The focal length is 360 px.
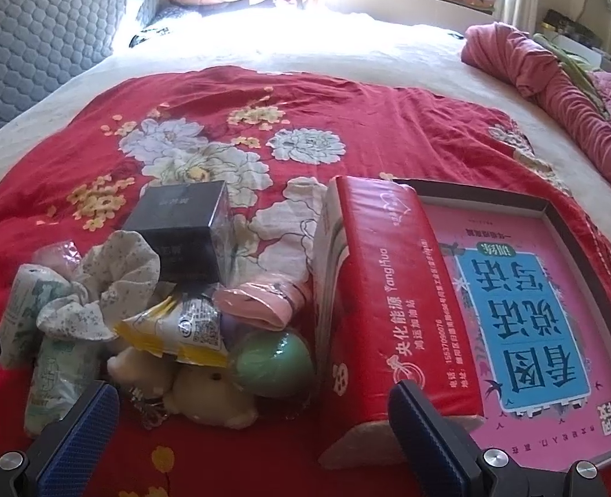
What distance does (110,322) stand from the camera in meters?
0.202

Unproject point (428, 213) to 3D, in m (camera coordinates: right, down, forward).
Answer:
(0.130, -0.039, 0.362)

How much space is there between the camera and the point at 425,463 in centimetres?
8.2

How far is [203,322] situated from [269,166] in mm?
266

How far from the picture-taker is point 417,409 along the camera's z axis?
3.75 inches

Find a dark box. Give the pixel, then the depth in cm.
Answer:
[182, 229], 24.7 cm

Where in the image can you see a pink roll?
(256,303)

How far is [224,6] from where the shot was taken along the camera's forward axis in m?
1.523

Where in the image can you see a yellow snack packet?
(176, 327)

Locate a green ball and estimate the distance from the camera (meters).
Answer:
[275, 366], 0.190 meters

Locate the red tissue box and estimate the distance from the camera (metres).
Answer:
(396,305), 0.180 metres

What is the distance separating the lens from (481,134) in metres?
0.532

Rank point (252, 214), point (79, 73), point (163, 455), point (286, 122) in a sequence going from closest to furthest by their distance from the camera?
point (163, 455), point (252, 214), point (286, 122), point (79, 73)

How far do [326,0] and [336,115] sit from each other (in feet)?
8.192

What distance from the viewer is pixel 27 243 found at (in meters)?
0.302

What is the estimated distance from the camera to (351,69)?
0.772 m

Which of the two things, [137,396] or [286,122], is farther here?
[286,122]

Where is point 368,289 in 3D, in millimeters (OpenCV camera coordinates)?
(33, 21, 186)

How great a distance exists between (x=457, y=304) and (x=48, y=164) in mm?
527

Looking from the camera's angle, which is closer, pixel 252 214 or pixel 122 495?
pixel 122 495

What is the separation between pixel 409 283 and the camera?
0.192m

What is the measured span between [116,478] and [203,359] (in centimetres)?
10.3
